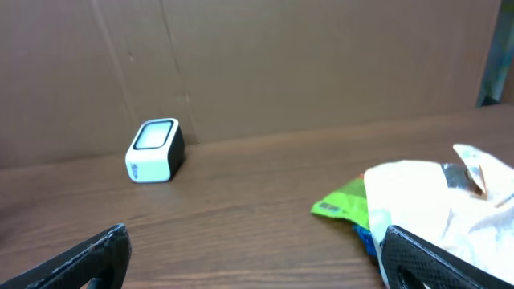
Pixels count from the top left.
**Question:** How far apart sideways are the gripper tips and the white rounded barcode scanner near <154, 156>, and in what direction? Use a full sentence.
**Answer:** The TCP must translate sideways to align with the white rounded barcode scanner near <154, 156>, by 0.192 meters left.

**Question:** Along the line the hand is pointing, how far ahead of the fingertips does the white rounded barcode scanner near <154, 156> lie? Use a full sentence.
**Answer:** The axial distance from the jaws to the white rounded barcode scanner near <154, 156> is 0.364 meters.

